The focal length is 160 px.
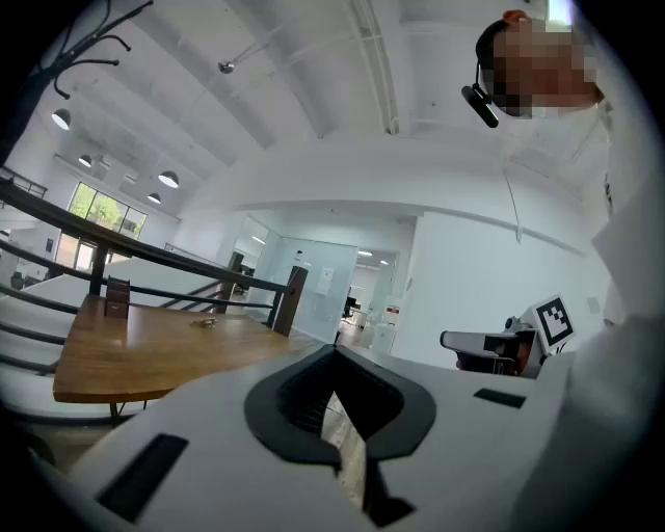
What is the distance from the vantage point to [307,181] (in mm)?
2086

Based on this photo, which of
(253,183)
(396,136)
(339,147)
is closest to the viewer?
(396,136)

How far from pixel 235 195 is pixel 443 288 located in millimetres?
3813

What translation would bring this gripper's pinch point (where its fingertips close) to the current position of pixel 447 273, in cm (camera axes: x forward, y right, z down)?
(116.6, 105.6, 0.7)

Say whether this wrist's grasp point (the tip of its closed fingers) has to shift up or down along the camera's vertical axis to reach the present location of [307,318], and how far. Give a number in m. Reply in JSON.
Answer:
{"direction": "down", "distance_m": 1.249}

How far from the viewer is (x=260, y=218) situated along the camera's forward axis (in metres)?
3.87

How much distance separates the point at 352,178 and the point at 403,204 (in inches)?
29.15

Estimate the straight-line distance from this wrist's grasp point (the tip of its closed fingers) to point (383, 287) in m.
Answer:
4.07

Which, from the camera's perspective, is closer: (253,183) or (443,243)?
(443,243)

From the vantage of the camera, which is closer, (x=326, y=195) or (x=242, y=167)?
(x=326, y=195)

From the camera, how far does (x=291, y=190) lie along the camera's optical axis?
7.056 ft

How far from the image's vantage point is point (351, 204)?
1.81 m

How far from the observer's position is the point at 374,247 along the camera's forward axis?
11.850ft

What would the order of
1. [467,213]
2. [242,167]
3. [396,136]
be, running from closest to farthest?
1. [467,213]
2. [396,136]
3. [242,167]

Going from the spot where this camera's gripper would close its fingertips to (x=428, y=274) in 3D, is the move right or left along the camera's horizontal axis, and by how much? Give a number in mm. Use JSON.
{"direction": "right", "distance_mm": 888}

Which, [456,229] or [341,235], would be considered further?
[341,235]

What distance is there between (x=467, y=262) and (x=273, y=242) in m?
4.55

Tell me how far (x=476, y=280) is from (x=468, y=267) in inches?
5.57

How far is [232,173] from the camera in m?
3.25

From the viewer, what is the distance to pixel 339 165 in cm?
194.7

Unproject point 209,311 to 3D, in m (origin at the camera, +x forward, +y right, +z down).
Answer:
(2.160, -2.056, 0.731)

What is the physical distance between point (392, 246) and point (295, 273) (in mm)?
2529

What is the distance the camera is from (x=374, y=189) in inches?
65.14

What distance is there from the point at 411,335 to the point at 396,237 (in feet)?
8.85

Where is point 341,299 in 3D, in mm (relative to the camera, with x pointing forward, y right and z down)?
(3664, 192, 773)

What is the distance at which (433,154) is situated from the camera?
148.9 cm

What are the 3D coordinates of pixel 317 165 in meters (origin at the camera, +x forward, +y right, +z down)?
(2.107, -0.237, -1.528)
